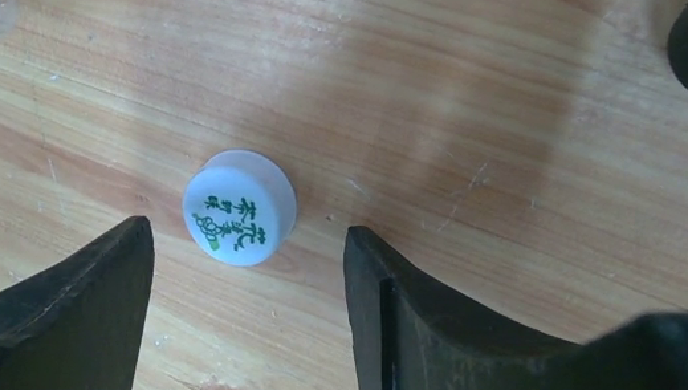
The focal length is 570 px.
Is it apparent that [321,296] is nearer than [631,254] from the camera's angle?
No

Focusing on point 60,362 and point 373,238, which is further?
point 373,238

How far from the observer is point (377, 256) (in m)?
0.116

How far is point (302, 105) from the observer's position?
14.2 centimetres

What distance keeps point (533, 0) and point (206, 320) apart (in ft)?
0.429

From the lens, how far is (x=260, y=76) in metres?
0.141

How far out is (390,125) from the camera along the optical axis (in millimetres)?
138

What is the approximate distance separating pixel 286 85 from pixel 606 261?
85mm

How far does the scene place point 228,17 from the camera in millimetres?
137

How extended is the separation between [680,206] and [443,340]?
82mm

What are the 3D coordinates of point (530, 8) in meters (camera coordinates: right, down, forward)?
(0.038, -0.038, 0.120)

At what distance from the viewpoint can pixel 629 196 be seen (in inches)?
5.19

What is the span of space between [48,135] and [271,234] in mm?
82

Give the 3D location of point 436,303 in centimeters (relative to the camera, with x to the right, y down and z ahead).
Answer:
(1.4, 1.7, 9.4)

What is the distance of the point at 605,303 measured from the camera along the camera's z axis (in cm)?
14.4

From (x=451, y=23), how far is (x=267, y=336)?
10.7 centimetres

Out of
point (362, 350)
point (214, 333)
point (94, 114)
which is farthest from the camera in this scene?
point (214, 333)

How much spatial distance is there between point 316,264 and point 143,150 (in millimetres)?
60

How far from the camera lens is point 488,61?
0.415 ft

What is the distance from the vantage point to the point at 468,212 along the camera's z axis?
14.3 cm

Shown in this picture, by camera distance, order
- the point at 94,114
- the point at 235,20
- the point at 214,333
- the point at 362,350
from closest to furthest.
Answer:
1. the point at 362,350
2. the point at 235,20
3. the point at 94,114
4. the point at 214,333

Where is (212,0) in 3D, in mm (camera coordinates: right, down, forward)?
(-33, -48, 136)
